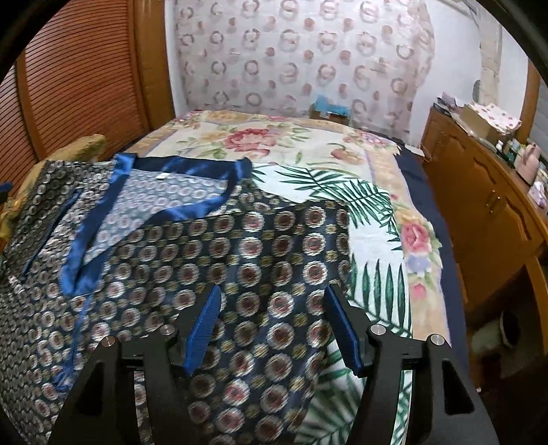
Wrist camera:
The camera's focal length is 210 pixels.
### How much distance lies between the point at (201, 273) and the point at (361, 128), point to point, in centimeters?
Looks like 190.6 cm.

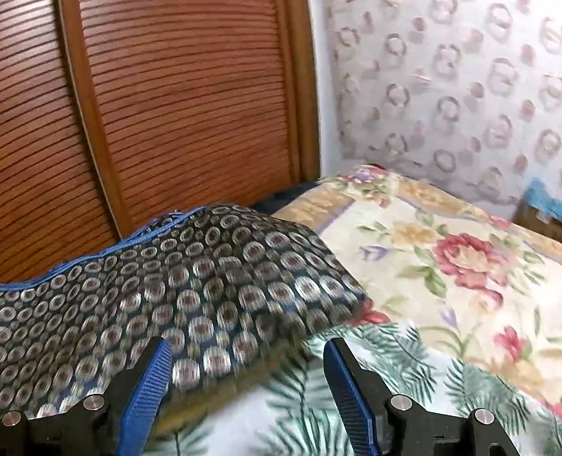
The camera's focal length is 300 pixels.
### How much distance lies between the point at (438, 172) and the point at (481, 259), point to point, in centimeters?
Looks like 96.5 cm.

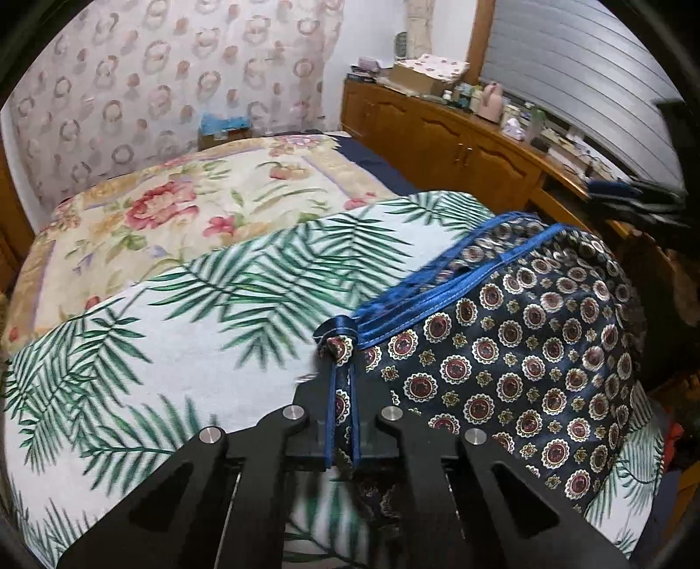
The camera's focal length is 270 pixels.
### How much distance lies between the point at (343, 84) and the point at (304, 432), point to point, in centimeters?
Looks like 216.4 cm.

